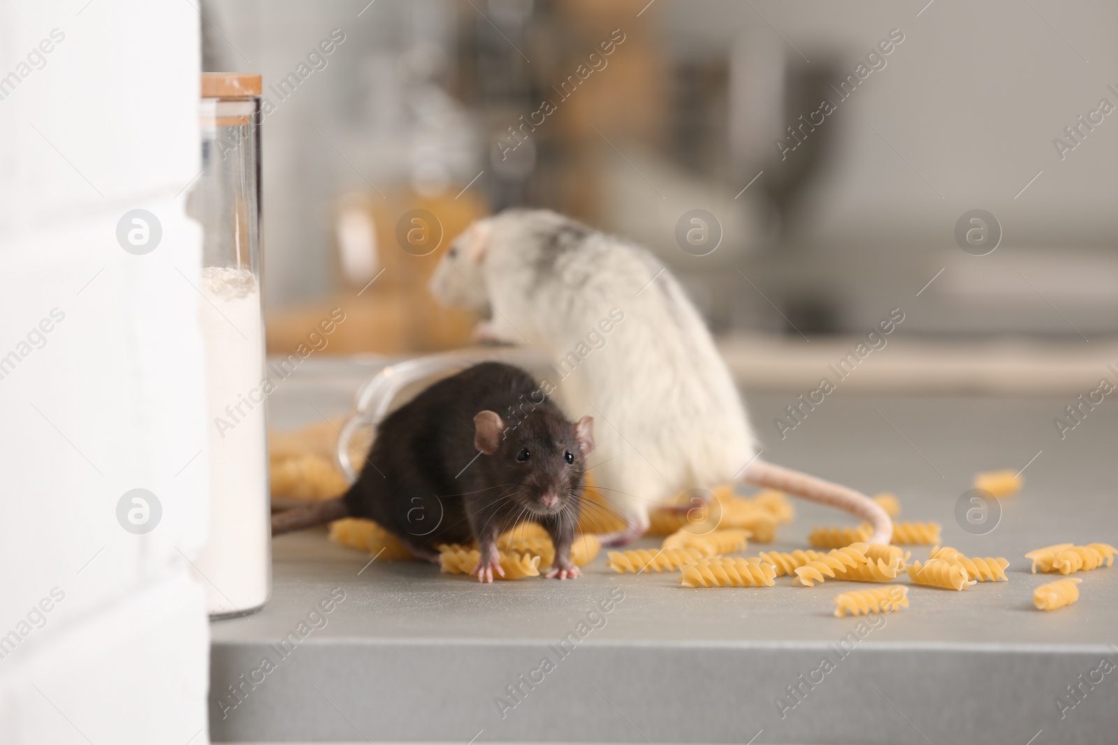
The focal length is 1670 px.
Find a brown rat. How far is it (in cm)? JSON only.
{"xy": [469, 469], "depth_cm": 77.5}
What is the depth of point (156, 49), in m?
0.632
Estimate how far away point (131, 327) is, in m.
0.624
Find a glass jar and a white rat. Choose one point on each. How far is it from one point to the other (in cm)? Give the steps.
Glass jar: at (232, 345), depth ≈ 70.7 cm
White rat: at (622, 361), depth ≈ 83.9 cm
Gap across the image ≈ 17.0 cm
Depth gap = 83.9 − 70.7 = 13.2 cm
Total distance = √(gap across the image² + depth gap²) = √(17.0² + 13.2²) = 21.5 cm
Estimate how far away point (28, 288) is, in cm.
57.3
